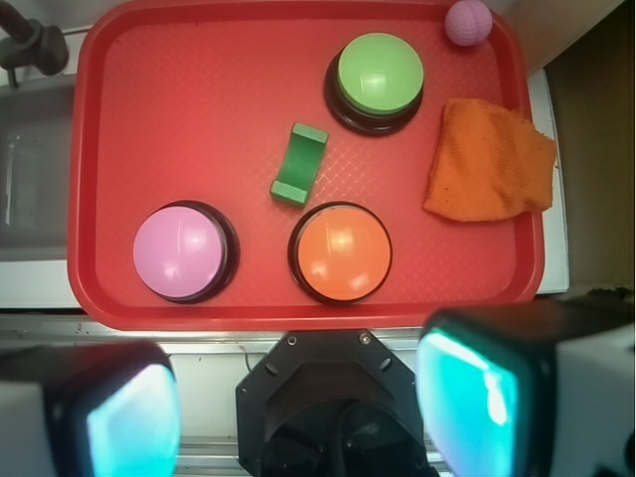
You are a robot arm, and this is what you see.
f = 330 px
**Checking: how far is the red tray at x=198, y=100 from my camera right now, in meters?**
0.286

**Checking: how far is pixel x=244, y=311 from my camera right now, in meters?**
0.275

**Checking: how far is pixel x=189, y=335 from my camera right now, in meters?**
0.274

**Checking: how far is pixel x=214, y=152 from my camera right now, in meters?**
0.284

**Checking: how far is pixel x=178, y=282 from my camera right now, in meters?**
0.245

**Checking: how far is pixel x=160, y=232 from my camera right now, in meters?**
0.244

